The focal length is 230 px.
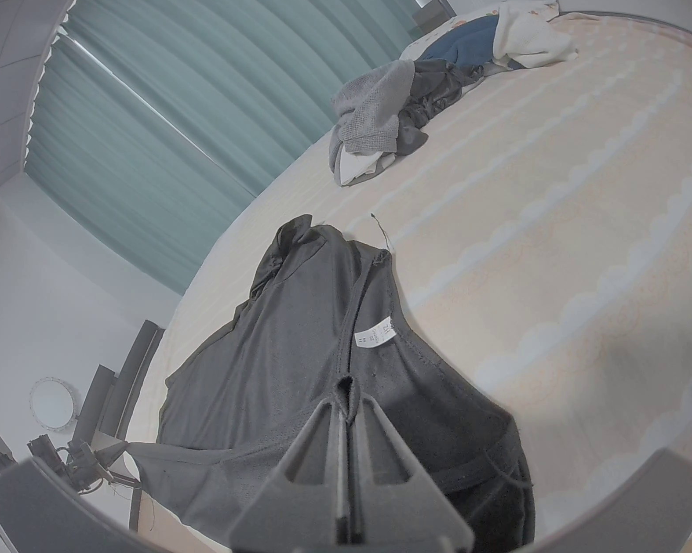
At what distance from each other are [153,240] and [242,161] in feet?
4.049

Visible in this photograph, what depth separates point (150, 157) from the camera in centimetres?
126.0

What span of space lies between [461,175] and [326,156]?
543 mm

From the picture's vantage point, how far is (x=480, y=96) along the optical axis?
0.283 m

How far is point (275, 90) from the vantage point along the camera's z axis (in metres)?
1.136

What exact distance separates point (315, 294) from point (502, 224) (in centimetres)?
19.2

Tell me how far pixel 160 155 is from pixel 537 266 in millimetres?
2092

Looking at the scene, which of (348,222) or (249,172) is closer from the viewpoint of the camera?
(348,222)

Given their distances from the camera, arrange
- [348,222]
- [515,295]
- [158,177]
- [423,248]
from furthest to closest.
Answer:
[158,177]
[348,222]
[423,248]
[515,295]

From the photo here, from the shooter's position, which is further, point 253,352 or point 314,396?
point 253,352

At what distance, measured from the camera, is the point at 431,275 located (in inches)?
6.76

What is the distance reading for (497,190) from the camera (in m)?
0.171

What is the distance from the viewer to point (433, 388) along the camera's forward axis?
11.8 centimetres

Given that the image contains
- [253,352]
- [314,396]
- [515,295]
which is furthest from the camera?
[253,352]

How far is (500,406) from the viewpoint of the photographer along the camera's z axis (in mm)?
93

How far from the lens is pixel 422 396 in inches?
4.68

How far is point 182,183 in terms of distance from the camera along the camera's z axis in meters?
1.457

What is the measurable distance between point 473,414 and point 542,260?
0.334ft

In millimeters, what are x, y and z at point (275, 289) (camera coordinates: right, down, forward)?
(-99, 19, 314)

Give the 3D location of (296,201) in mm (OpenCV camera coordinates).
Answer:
(-125, -189, 551)

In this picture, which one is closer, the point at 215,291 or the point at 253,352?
the point at 253,352

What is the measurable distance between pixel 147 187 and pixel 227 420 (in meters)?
2.104

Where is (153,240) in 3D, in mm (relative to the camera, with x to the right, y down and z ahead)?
(-1837, -345, 1751)
